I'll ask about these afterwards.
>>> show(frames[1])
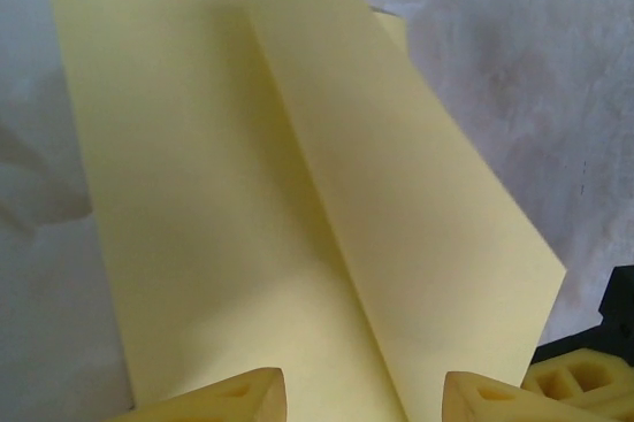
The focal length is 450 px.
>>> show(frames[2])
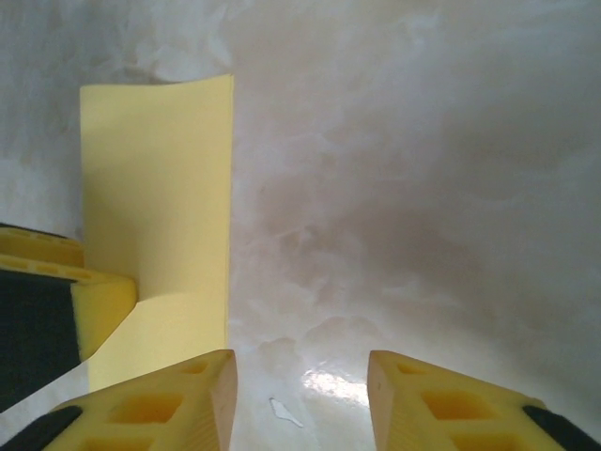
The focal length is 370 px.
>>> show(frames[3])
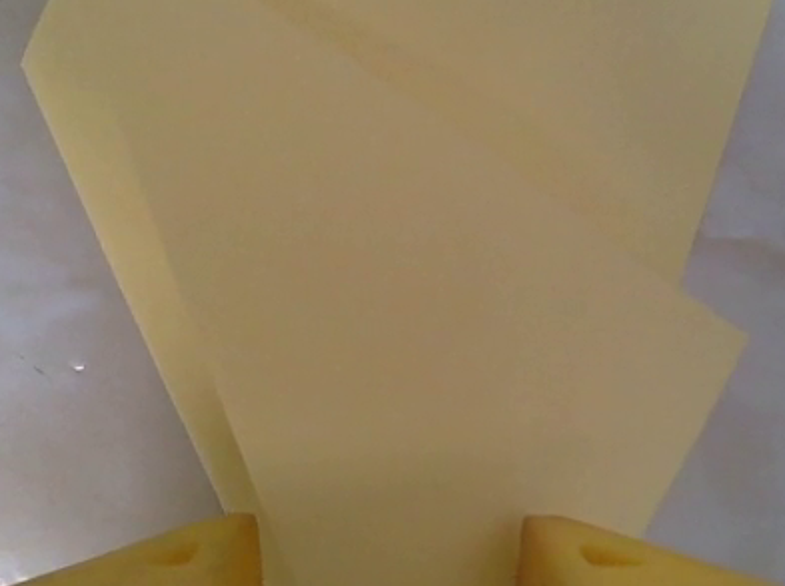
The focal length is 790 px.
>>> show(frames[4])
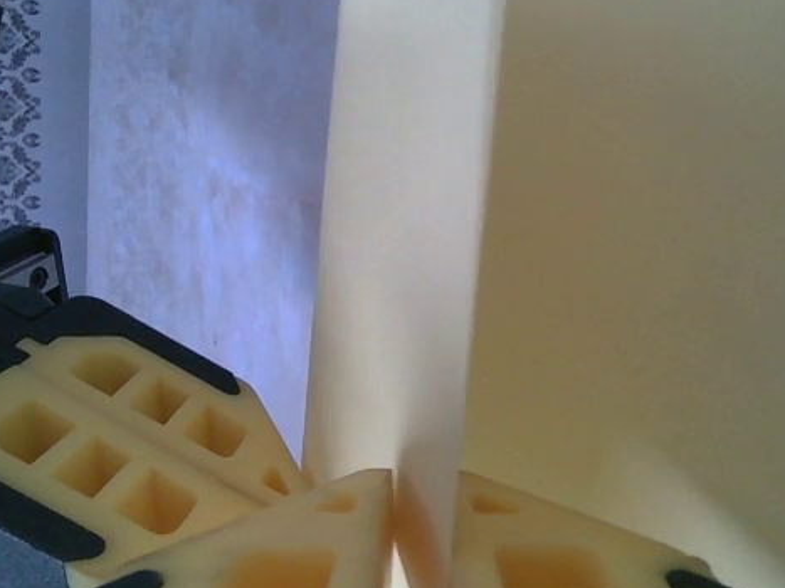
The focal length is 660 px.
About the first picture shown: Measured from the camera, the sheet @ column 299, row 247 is 12.0 centimetres away.
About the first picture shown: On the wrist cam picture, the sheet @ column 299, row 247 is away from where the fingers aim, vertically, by 1.5 centimetres up.
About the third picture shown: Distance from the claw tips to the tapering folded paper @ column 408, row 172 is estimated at 5.0 centimetres.
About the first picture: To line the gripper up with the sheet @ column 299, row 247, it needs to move 1.7 centimetres to the left.
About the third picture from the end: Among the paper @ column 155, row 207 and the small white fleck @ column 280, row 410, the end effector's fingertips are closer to the small white fleck.
